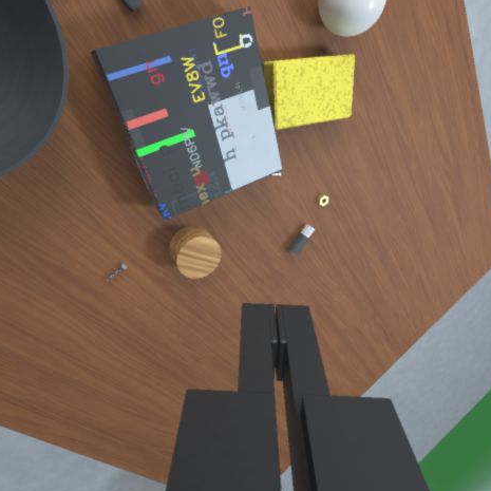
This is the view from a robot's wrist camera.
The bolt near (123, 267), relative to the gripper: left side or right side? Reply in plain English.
The bolt near (123, 267) is positioned to the gripper's left.

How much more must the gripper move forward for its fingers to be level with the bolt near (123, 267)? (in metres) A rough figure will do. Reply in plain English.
In the pointing direction, the distance still to close between the jaws and the bolt near (123, 267) is 0.24 m.

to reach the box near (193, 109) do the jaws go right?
No.

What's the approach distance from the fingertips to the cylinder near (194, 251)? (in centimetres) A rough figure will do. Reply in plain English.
The cylinder near (194, 251) lies ahead of the gripper tips, along the gripper axis, by 25 cm.

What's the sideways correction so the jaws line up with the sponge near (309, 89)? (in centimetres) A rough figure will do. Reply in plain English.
The horizontal offset in the image from the tool tip to the sponge near (309, 89) is 5 cm right.

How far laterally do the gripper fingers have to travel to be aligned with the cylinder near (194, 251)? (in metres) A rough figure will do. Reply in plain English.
The left-right offset of the cylinder near (194, 251) with respect to the end effector is 0.07 m left.

